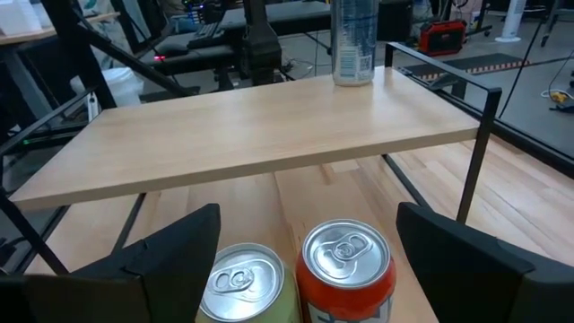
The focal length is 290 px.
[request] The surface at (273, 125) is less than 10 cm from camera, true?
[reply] nope
